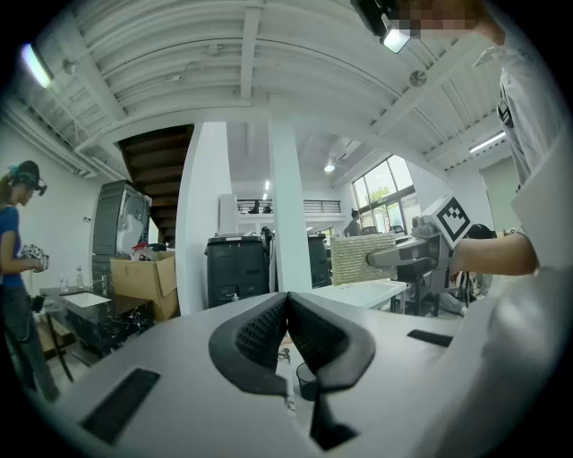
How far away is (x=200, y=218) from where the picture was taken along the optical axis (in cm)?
139.0

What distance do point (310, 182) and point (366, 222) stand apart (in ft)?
11.767

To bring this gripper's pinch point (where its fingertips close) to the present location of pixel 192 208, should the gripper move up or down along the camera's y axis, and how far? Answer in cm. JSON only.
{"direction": "up", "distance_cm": 22.9}

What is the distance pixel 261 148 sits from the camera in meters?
4.373

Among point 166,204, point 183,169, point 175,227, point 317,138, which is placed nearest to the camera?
point 183,169

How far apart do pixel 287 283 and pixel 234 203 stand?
193.4 centimetres

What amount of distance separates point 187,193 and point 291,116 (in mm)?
1366

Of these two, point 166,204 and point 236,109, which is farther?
point 166,204

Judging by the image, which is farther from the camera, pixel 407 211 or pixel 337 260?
pixel 407 211

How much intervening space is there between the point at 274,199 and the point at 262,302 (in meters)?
1.049

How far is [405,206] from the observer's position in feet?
14.786

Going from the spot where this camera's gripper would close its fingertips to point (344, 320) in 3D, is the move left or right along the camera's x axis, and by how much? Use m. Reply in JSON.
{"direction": "right", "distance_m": 0.023}

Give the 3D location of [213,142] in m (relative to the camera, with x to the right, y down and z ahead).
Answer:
(-1.190, -1.360, 1.831)

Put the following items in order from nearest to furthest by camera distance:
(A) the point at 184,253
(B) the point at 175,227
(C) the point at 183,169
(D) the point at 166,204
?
(A) the point at 184,253 → (C) the point at 183,169 → (D) the point at 166,204 → (B) the point at 175,227

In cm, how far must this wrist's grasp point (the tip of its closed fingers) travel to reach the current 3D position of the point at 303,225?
94.6

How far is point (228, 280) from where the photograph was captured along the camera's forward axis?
1120 millimetres

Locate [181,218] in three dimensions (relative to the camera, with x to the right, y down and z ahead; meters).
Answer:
(-0.952, -0.070, 1.039)

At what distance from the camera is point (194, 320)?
5.7 centimetres

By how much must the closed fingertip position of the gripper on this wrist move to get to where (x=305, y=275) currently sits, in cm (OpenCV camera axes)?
(13.1, 31.8, 86.3)

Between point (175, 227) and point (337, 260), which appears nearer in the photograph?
point (337, 260)

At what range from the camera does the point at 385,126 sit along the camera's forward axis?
1.510 meters

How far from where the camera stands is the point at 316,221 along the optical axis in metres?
6.328

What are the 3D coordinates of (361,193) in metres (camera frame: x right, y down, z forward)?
(4.006, -1.777, 6.689)

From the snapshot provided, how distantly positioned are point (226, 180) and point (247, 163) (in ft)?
6.777

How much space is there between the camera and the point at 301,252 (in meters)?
0.999

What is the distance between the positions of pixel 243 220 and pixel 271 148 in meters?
5.000

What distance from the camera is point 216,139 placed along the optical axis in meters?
1.962
